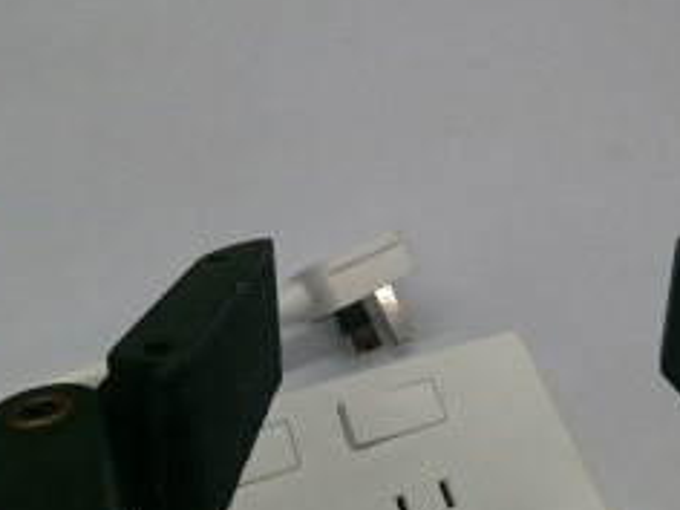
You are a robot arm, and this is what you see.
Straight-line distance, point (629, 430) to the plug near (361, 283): 0.107 meters.
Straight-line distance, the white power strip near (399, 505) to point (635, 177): 0.187 meters.
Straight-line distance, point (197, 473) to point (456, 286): 0.166 meters.
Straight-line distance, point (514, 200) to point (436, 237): 0.041 meters.
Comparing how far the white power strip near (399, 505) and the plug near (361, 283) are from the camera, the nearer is the white power strip.
